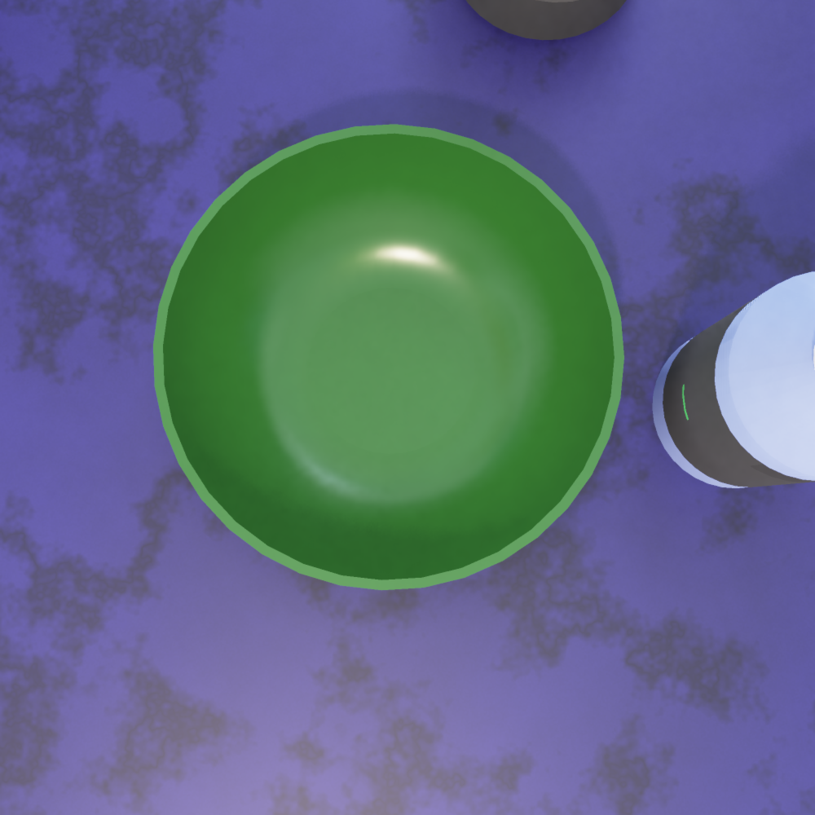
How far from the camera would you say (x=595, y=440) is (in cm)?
31.2

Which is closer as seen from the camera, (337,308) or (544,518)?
(544,518)

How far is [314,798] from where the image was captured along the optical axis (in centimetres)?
34.2

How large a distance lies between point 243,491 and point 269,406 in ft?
0.12

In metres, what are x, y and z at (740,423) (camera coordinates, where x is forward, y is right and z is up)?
(0.271, 0.088, -0.004)

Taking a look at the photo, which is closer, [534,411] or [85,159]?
[534,411]

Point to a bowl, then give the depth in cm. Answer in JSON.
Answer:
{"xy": [388, 357], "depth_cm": 35.4}

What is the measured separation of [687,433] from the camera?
32.0cm

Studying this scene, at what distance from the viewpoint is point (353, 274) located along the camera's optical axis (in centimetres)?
35.6

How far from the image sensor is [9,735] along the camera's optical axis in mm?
345

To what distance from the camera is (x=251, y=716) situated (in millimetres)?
345

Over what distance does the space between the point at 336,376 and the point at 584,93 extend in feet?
0.45

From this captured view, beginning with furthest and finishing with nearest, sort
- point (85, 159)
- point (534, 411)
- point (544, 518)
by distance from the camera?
point (85, 159) > point (534, 411) > point (544, 518)

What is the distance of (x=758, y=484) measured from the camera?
1.045ft

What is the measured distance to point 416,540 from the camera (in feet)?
1.08

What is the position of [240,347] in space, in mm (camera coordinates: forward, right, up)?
(344, -56, 20)

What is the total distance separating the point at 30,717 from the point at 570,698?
18.2 centimetres

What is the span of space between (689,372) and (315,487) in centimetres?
12.6
